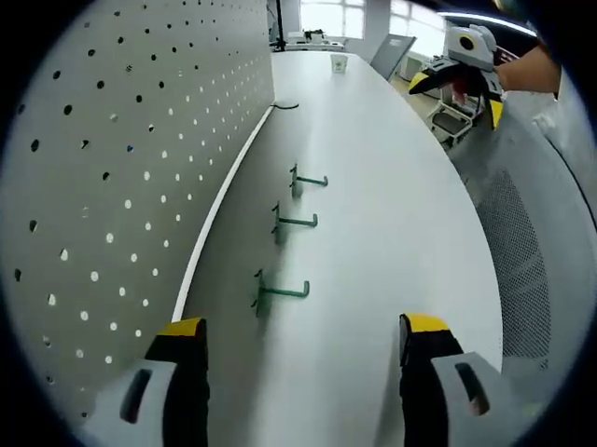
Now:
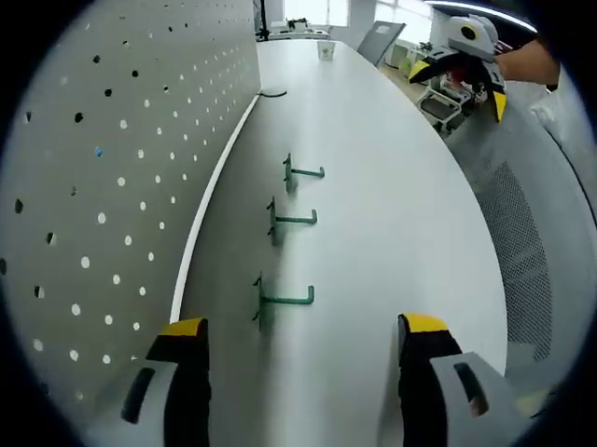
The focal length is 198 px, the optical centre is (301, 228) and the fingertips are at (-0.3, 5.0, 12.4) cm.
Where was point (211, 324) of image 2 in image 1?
[209, 323]
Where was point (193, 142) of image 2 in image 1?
[209, 148]
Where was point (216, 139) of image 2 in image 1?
[230, 147]
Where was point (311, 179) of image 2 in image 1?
[315, 186]
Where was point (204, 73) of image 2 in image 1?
[221, 86]
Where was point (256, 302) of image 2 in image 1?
[256, 291]
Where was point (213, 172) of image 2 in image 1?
[225, 178]
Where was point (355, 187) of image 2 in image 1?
[356, 195]
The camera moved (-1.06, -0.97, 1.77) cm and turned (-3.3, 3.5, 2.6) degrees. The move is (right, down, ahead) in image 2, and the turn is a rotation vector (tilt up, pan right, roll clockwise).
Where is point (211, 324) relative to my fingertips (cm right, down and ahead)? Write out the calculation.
In image 1: (209, 323)
Lens distortion: too large to triangulate
Depth ≈ 13.4 cm
Right of the camera ≈ -7.3 cm
Down from the camera ≈ 7.8 cm
From the fingertips = (right, down, depth) - fingertips = (-7.3, 7.8, 13.4) - (-0.3, 5.0, 12.4) = (-7.0, 2.8, 1.0) cm
If I closed now, would that point be between the fingertips? no
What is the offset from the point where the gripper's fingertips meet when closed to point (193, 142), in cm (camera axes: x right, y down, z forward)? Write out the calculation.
In image 1: (209, 148)
Lens distortion: too large to triangulate
Depth ≈ 15.4 cm
Right of the camera ≈ -10.2 cm
Down from the camera ≈ -8.1 cm
From the fingertips = (right, down, depth) - fingertips = (-10.2, -8.1, 15.4) - (-0.3, 5.0, 12.4) = (-9.9, -13.1, 3.0) cm
If I closed now, would that point be between the fingertips? no
